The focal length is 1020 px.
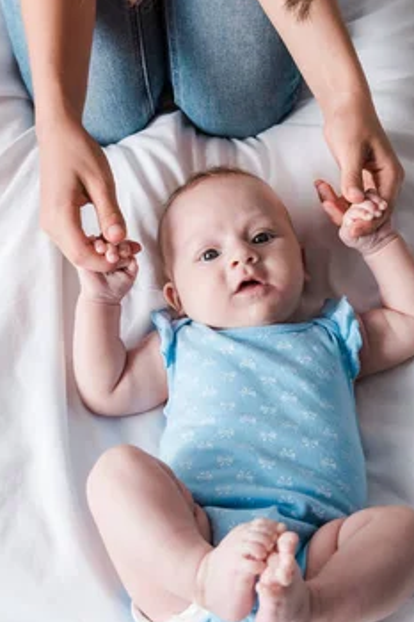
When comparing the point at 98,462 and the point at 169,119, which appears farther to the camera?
the point at 169,119

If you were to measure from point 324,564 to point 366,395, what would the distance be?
0.27 meters

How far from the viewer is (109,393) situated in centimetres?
114

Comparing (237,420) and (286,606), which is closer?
(286,606)

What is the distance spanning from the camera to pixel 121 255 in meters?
1.09

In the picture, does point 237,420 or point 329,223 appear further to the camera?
point 329,223

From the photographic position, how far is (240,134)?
1.42m

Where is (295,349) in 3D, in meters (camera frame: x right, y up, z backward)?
(0.10, -0.04, -1.14)

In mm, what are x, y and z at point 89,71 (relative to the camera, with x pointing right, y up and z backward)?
(-157, 320, -1365)

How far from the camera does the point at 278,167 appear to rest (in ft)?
4.42

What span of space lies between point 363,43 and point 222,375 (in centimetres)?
61

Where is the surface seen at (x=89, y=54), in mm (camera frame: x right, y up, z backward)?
(-143, 313, -1242)

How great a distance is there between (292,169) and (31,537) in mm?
596

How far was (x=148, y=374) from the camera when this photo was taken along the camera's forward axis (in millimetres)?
1157

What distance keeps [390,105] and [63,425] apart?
636 millimetres

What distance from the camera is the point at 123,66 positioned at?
137cm

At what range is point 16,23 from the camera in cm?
138

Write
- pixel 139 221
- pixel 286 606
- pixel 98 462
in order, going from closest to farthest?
pixel 286 606
pixel 98 462
pixel 139 221

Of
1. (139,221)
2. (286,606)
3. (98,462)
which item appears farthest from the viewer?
(139,221)

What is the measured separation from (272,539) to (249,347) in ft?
1.07

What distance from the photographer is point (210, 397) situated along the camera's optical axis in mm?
1098

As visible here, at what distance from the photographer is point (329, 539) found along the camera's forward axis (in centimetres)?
97

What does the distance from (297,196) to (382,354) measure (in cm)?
26
